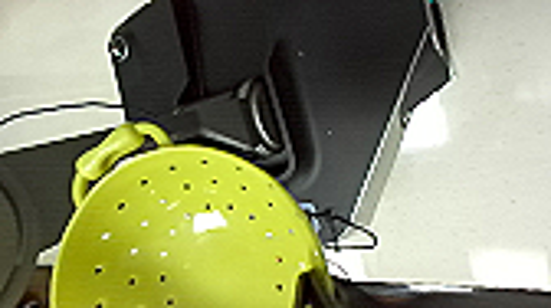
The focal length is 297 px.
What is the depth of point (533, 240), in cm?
64.8
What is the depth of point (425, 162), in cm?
69.9
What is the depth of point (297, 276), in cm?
14.6
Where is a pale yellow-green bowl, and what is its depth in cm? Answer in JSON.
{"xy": [185, 240], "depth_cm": 15.8}
